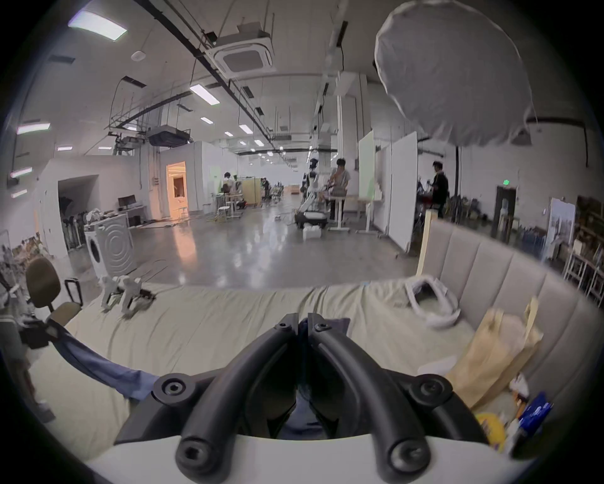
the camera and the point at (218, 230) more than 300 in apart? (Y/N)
N

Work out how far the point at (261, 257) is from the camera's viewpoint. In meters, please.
2.259 m

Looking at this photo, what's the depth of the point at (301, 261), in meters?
2.132 m

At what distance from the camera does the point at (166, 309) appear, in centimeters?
61.0 cm

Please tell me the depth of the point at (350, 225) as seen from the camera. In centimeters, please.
340.1 cm

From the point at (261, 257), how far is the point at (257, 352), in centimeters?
225.1 cm

